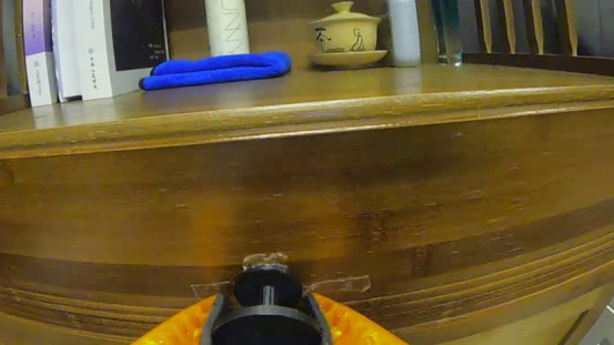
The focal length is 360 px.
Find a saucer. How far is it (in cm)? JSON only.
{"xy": [326, 58], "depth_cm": 36.1}
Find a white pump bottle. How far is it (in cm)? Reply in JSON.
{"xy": [228, 36], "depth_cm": 36.4}
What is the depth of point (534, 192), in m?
0.12
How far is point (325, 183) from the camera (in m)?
0.12
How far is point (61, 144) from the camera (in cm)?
12.7
